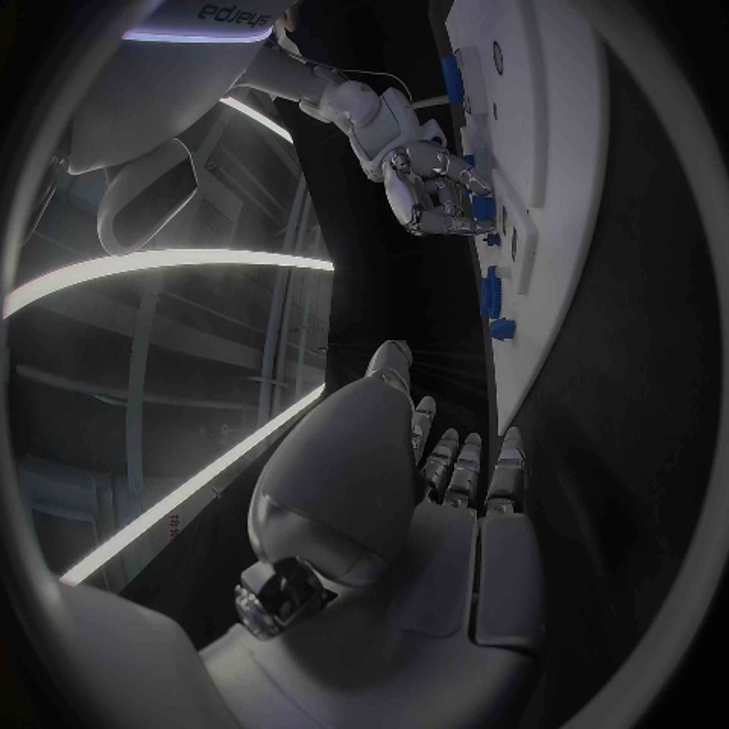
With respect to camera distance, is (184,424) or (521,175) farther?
(184,424)

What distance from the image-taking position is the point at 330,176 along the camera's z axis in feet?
4.218

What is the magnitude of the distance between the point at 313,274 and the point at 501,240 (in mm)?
2543

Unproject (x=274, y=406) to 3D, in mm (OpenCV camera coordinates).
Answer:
(-1040, 334, 2153)

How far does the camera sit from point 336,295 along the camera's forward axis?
1.629 metres

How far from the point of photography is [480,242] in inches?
13.21

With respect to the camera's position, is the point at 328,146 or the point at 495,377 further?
the point at 328,146

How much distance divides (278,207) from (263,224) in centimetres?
33.9

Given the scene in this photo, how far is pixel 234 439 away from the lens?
1912mm

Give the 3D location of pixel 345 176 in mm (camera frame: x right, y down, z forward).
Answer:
(-159, -1106, 1243)

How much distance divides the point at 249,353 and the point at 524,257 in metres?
2.393

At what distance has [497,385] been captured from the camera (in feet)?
0.826

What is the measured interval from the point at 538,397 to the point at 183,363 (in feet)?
7.517

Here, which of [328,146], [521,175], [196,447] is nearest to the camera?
[521,175]

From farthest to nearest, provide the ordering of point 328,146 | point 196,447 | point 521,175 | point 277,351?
point 277,351, point 196,447, point 328,146, point 521,175

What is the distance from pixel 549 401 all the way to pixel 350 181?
1605 mm

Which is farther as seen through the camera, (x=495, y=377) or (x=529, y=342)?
(x=495, y=377)

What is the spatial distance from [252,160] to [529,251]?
10.935 feet

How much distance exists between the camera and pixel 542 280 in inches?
3.98

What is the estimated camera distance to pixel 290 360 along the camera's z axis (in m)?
2.301

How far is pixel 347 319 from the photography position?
1575 millimetres

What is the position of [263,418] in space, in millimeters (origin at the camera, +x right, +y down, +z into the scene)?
(-1125, 430, 2050)

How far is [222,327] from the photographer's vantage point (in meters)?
1.793
